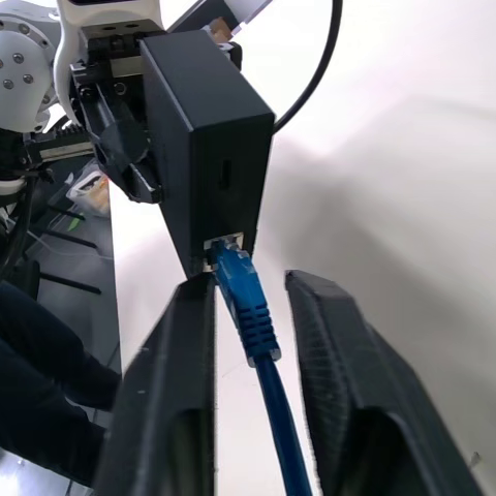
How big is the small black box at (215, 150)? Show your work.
Real size: about 5.7 cm
Opposite edges: (197, 31), (229, 234)
Size in the image = sqrt((229 - 197)^2 + (234 - 31)^2) = 206 px
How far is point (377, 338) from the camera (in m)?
0.069
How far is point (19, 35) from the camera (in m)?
0.214
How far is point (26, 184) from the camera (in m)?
0.286
